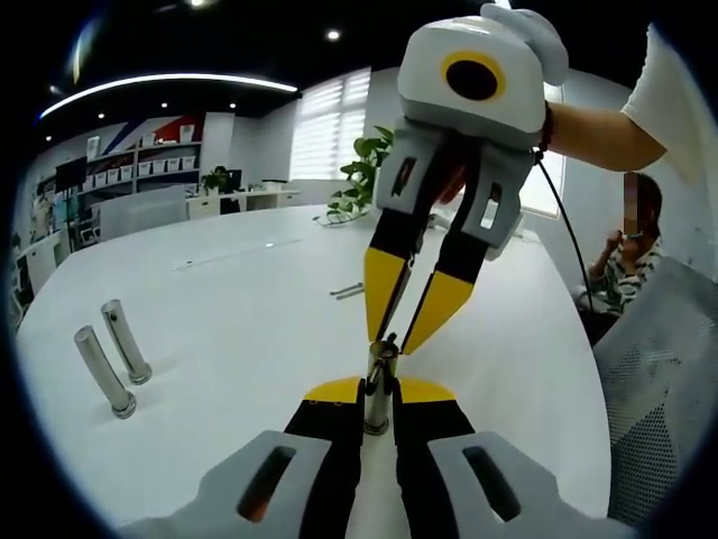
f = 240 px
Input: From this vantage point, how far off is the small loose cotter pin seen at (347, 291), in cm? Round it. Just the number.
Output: 30
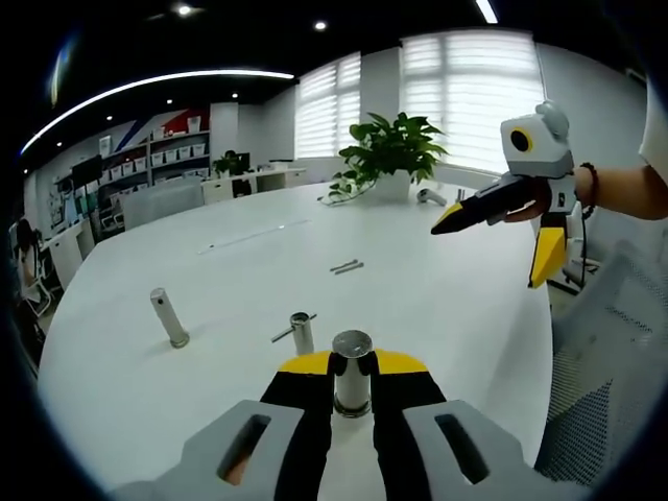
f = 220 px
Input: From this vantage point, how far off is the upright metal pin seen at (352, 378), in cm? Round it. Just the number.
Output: 10
